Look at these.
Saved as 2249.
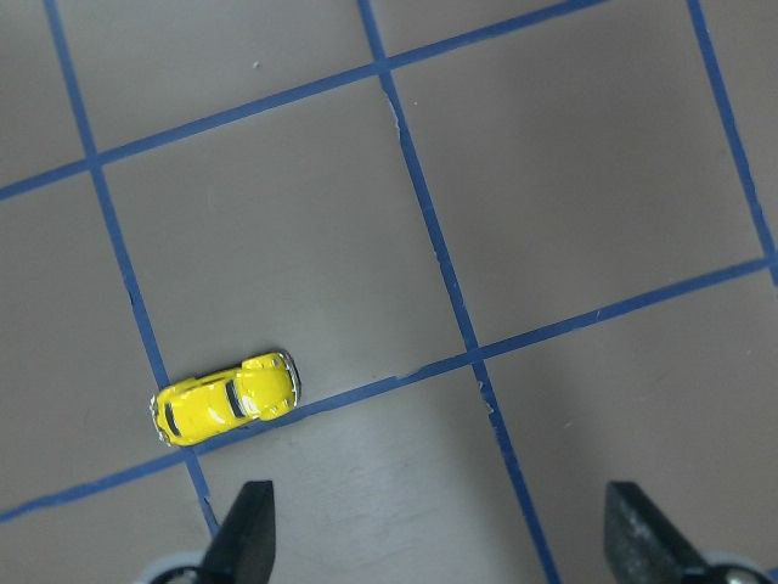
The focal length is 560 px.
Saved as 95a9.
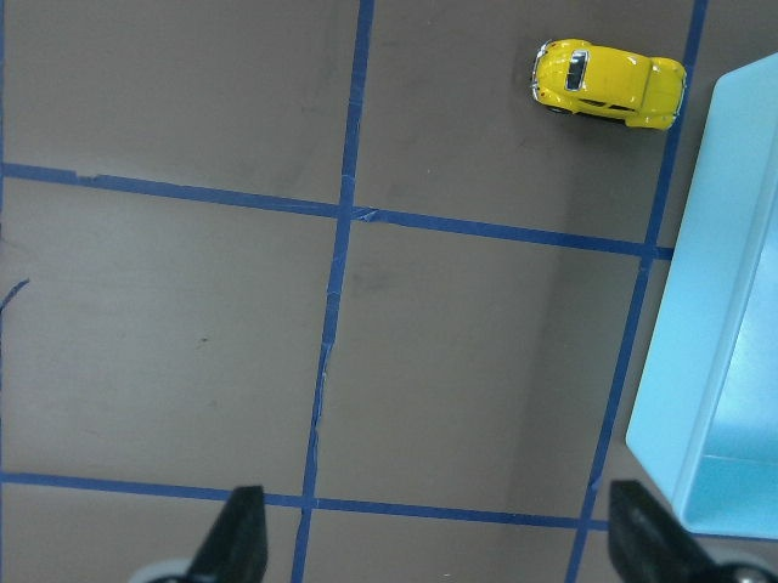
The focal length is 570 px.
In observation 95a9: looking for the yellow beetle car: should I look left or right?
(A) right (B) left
A
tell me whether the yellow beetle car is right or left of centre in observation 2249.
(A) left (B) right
A
